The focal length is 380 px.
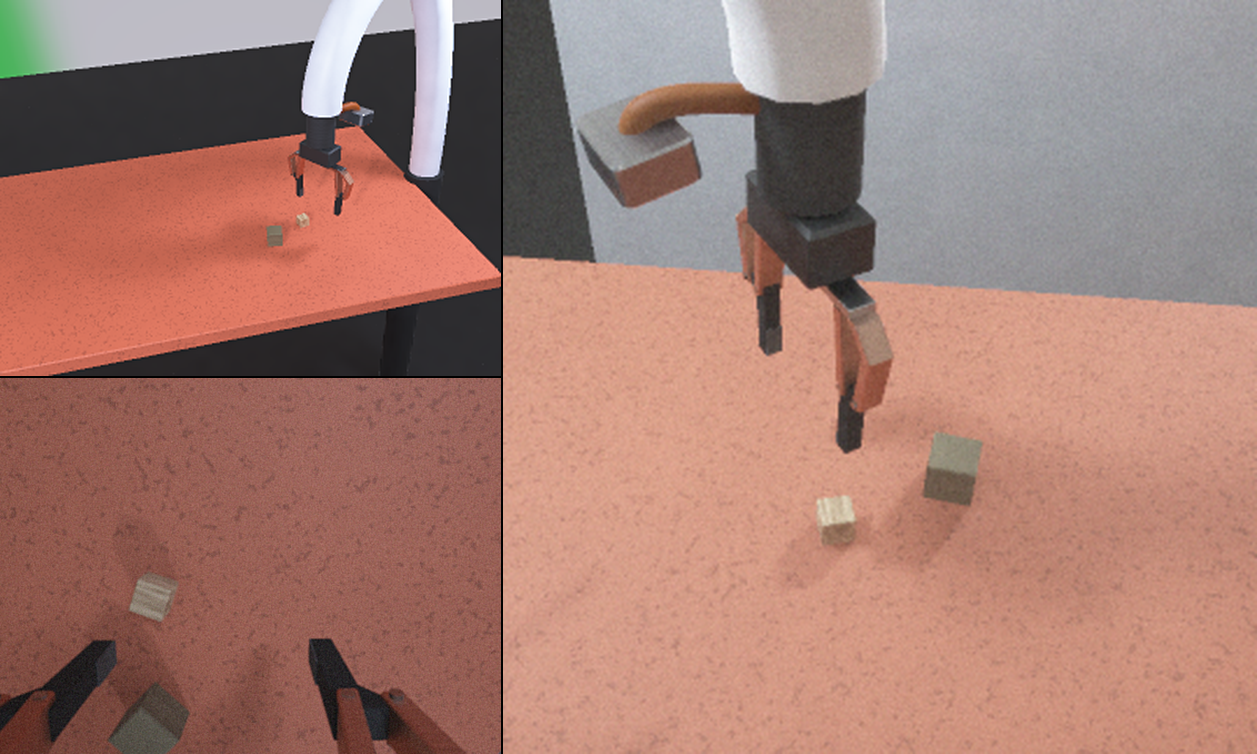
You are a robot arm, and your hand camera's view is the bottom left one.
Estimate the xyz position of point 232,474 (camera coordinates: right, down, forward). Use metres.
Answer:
(-0.011, -0.056, 0.230)

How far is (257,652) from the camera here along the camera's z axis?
0.253 meters

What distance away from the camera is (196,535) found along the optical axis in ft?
0.784

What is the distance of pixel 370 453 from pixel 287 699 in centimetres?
16.4

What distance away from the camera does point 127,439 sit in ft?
0.752

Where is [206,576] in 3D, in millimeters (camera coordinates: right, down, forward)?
(-27, 6, 244)

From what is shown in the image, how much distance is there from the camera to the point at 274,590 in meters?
0.243

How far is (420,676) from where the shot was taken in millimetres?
249

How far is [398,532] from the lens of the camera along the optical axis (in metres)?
0.231

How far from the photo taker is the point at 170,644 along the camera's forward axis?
10.05 inches

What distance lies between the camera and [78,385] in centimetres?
22.4

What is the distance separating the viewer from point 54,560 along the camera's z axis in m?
0.248

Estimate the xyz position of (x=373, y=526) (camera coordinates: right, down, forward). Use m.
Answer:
(0.075, -0.024, 0.231)
